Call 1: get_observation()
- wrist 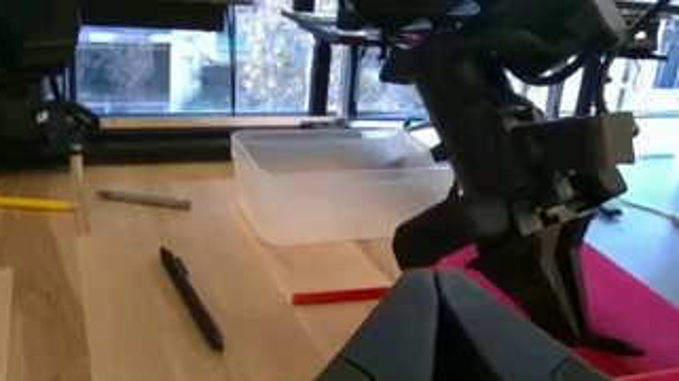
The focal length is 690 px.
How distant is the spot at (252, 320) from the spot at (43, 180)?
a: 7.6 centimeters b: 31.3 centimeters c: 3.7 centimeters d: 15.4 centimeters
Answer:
b
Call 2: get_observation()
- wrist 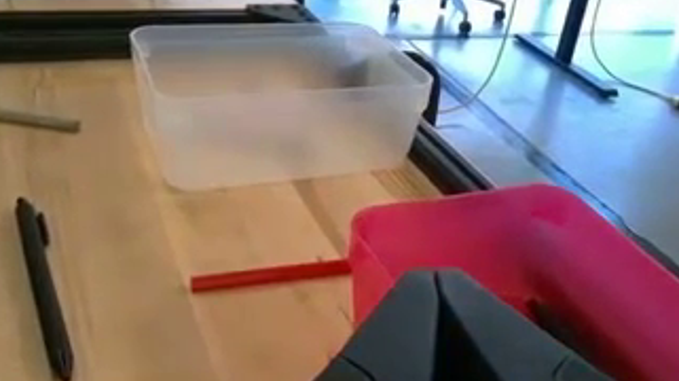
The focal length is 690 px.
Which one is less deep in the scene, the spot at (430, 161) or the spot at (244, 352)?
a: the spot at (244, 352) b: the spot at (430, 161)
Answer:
a
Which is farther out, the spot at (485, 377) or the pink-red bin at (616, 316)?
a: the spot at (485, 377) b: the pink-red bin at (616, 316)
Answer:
b
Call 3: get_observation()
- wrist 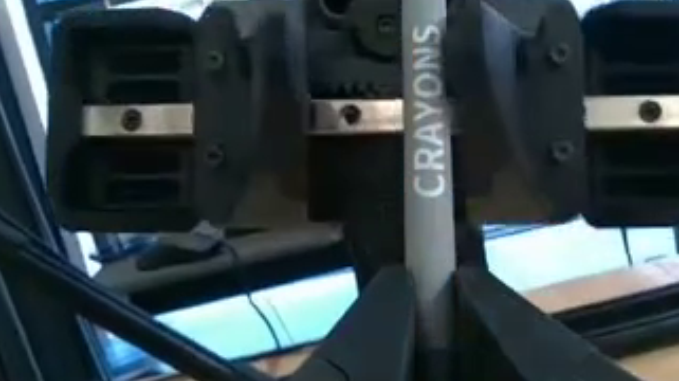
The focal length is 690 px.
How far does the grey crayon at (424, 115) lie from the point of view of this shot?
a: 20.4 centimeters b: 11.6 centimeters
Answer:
b
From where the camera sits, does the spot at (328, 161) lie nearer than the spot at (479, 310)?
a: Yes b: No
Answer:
b
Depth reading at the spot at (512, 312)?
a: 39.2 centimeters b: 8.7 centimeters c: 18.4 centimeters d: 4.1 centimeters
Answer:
b
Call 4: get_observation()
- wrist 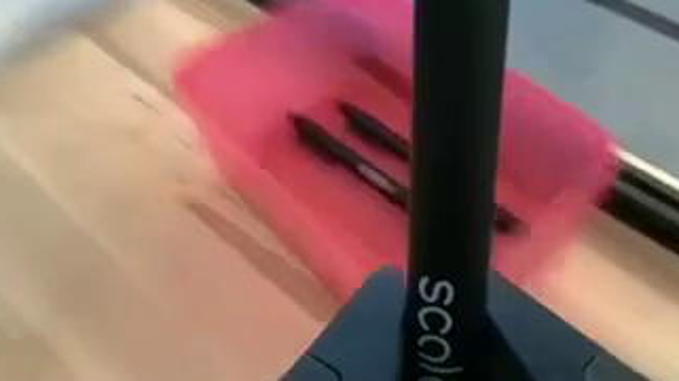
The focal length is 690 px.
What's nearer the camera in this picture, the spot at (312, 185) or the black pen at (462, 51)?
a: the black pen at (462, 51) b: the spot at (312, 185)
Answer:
a
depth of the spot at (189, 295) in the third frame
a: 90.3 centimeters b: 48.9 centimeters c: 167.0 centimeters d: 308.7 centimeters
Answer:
a
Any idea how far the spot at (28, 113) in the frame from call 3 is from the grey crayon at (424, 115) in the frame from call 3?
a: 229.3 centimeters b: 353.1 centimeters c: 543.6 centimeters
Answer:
b
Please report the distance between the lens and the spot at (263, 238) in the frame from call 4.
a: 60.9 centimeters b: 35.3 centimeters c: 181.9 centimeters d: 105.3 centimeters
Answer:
b
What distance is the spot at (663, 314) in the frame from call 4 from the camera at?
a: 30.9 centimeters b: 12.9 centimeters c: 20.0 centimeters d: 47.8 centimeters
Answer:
a
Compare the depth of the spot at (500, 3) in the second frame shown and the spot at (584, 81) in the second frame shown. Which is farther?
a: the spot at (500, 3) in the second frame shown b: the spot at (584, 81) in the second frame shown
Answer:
a
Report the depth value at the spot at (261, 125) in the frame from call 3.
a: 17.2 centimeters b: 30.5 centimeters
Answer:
a
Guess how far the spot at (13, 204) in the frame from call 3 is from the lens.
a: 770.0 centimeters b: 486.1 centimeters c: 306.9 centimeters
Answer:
c
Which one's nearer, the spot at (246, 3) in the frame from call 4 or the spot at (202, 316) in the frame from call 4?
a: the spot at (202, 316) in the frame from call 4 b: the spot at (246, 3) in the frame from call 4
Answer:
a
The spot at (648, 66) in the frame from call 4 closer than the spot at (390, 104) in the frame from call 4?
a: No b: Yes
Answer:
a
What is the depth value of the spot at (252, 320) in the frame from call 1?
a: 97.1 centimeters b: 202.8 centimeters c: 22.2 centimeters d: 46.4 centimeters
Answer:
d
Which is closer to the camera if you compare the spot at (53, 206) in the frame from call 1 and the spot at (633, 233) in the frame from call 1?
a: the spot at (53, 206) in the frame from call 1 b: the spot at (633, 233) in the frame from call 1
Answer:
a
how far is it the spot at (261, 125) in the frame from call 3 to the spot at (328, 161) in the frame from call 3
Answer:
1.9 centimeters
